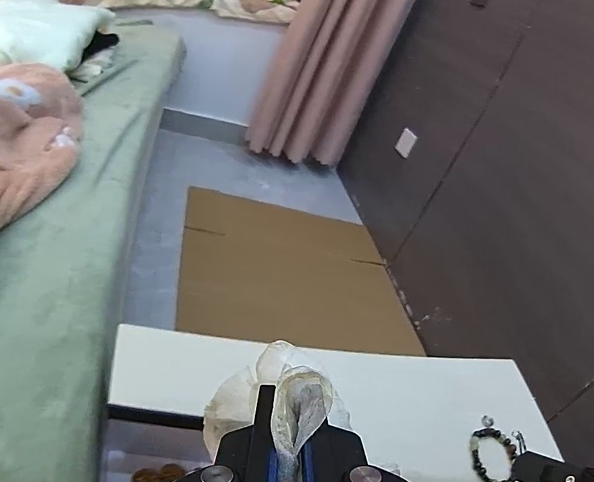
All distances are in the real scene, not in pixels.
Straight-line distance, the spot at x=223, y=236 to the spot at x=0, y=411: 99 centimetres.
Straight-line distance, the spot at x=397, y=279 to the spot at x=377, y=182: 41 centimetres.
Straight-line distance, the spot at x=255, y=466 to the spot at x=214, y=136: 170 centimetres.
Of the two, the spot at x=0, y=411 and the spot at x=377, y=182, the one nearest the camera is the spot at x=0, y=411.
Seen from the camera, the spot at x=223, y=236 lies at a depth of 117 centimetres.
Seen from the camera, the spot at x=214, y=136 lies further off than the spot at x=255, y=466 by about 159 centimetres.
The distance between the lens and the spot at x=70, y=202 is 38 centimetres.
